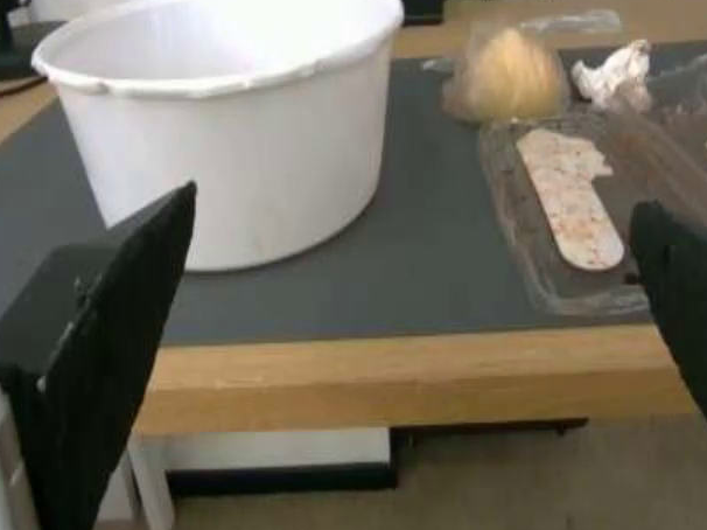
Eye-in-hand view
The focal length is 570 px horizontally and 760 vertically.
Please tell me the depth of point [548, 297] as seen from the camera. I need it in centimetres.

27.8 centimetres.

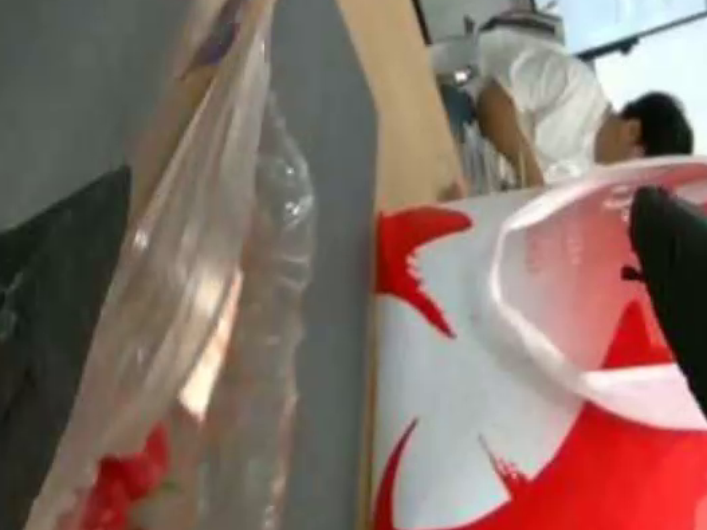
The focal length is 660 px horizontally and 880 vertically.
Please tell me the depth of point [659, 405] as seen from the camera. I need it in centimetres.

30.7 centimetres.

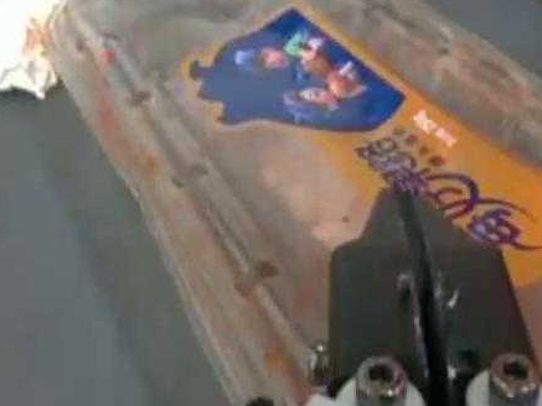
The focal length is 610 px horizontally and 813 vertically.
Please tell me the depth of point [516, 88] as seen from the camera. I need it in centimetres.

22.2 centimetres.

